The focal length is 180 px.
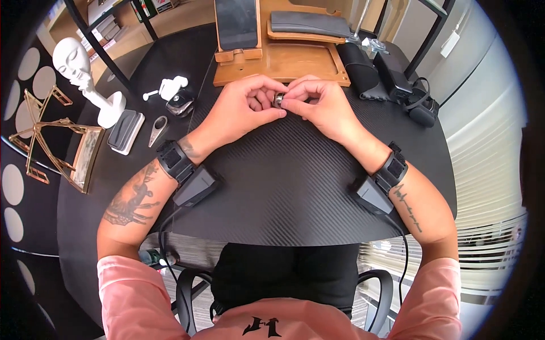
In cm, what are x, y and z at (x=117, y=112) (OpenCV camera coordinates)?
(-35.4, -12.8, 28.6)

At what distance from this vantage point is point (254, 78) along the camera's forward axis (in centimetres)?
21.7

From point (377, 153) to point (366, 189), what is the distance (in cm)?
5.1

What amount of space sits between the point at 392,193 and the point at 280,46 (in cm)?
37.6

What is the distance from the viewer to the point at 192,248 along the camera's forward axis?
37.52 inches

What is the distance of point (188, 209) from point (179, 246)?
93.2cm

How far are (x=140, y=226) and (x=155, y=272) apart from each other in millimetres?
77

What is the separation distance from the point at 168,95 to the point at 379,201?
429 mm

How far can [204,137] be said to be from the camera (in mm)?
222

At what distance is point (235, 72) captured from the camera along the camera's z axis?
311mm

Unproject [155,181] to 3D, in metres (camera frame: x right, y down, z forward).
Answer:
(-0.155, 0.020, 0.208)

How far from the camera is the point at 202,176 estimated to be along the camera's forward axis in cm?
21.8

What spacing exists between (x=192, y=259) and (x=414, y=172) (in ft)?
3.659

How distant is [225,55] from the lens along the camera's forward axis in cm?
28.2

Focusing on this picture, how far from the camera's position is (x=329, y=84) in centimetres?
20.7

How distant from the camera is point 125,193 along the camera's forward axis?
0.619ft

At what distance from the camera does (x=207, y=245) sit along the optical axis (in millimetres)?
980

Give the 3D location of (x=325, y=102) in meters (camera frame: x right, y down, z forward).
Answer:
(0.078, -0.086, 0.214)
